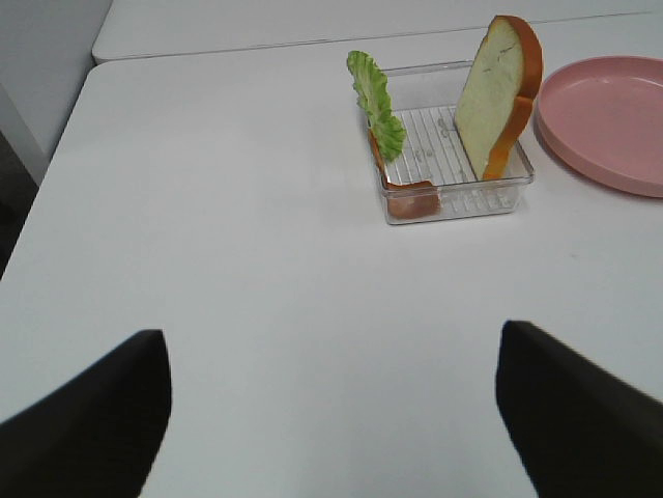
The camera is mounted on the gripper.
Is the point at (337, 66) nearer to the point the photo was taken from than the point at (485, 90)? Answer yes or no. no
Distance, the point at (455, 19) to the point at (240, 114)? about 34.6 centimetres
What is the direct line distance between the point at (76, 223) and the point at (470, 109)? about 40.5 centimetres
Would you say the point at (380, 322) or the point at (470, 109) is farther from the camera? the point at (470, 109)
